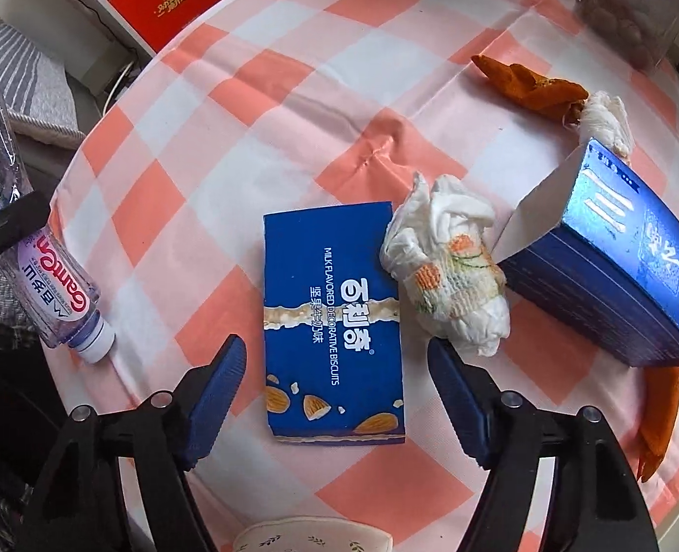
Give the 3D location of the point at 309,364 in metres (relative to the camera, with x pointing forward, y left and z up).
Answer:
(0.115, 0.012, -0.034)

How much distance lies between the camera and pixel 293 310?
0.389 ft

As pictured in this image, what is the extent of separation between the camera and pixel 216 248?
151 mm

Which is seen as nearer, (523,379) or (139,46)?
(523,379)

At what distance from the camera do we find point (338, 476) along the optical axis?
12.4 centimetres

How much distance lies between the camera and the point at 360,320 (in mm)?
114

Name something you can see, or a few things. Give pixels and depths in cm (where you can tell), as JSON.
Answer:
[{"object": "tissue", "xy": [452, 271], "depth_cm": 9.2}, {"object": "bottle", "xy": [55, 284]}, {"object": "biscuit box", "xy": [334, 316], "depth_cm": 11.6}]

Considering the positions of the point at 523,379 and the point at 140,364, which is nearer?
the point at 523,379

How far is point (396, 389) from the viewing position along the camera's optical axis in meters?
0.108

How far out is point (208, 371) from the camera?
0.087 meters

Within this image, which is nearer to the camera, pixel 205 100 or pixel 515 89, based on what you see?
pixel 515 89

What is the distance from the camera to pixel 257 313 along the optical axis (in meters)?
0.141

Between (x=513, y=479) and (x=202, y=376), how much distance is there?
8.8 centimetres

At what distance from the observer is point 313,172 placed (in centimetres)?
14.5

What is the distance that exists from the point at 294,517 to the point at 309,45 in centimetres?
28.7

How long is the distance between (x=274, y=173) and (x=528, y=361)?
0.155m

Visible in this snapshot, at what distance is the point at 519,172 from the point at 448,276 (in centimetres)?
8.2

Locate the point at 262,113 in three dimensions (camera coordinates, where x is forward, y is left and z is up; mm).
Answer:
(157, 46, 96)
